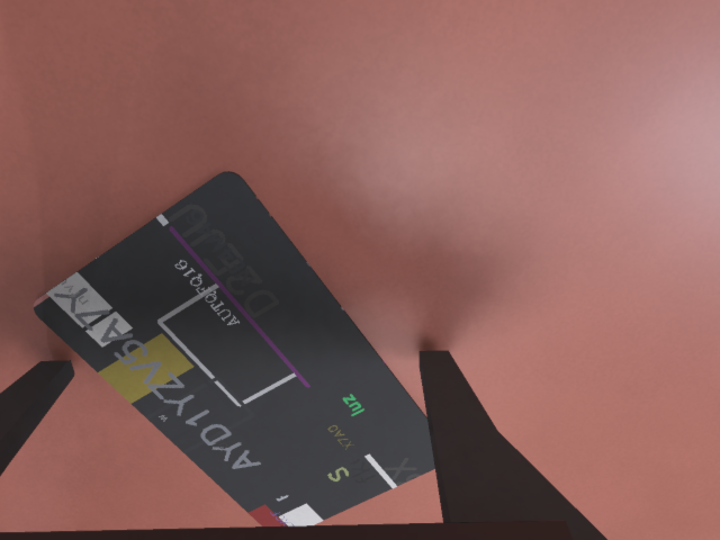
Input: distance camera the card at [243, 359]
Answer in cm. Round it. Spell it out.
Output: Twelve centimetres
Input: Give me the depth of point [208, 460]. Answer in cm. Round it. Spell it out.
Output: Thirteen centimetres
Input: More than 20 centimetres between the camera and point [313, 370]? Return a boolean.
Output: False
Input: Which one is more in the foreground, point [462, 145] or point [698, 385]?
Output: Point [462, 145]
Input: what is distance of point [363, 359] to the camera
Answer in cm. Round it. Spell it out.
Output: Twelve centimetres
Input: Can you tell how far point [392, 320] is from the camera? Answer in cm. Round it. Spell it out.
Output: Eleven centimetres
Input: What depth would a depth sensor at the camera report for point [262, 83]? Answer in cm. Round it. Spell it out.
Output: Nine centimetres
